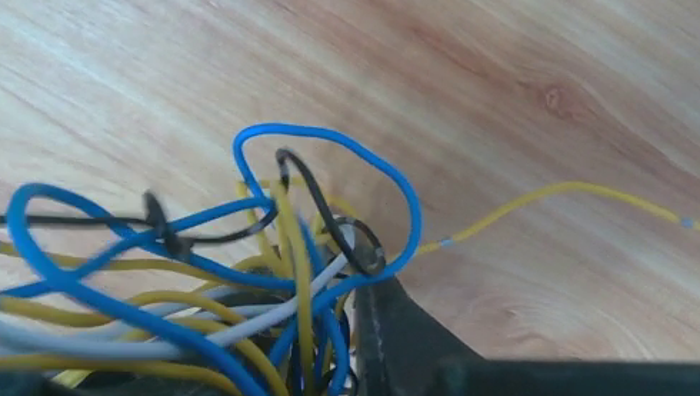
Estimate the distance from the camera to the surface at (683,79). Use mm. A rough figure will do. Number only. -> 129
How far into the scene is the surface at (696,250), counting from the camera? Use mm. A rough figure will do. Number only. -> 144
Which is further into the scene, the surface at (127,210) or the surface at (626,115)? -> surface at (127,210)
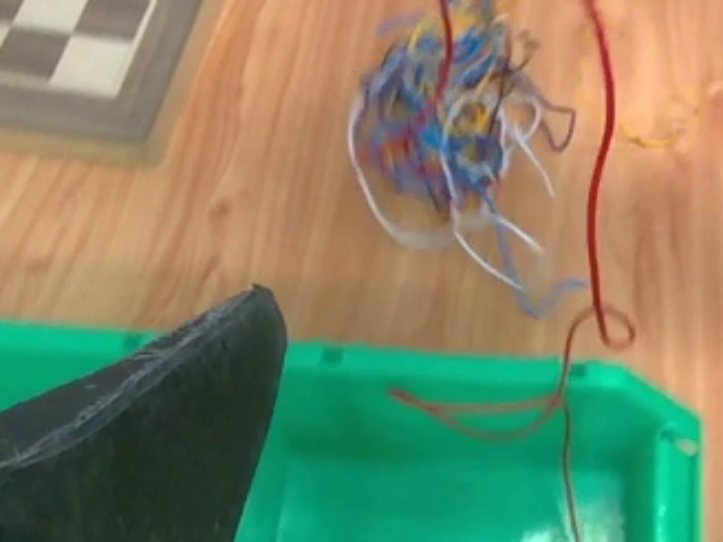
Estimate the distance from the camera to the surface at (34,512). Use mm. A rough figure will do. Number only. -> 88
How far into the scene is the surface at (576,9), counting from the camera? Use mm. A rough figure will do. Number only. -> 511
